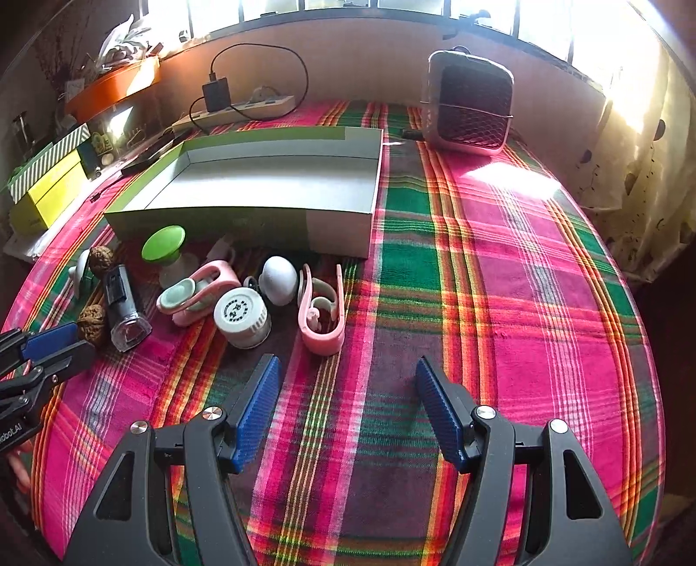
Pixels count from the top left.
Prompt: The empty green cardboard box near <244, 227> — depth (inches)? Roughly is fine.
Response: Approximately 6 in.

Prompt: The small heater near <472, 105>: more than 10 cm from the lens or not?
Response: Yes.

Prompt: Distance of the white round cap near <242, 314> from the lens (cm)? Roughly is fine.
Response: It's about 12 cm away.

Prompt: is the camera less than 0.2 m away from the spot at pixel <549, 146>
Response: No.

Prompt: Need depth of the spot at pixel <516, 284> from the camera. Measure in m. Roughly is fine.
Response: The depth is 0.16 m.

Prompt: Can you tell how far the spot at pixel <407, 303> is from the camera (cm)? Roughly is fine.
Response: I'd estimate 15 cm.

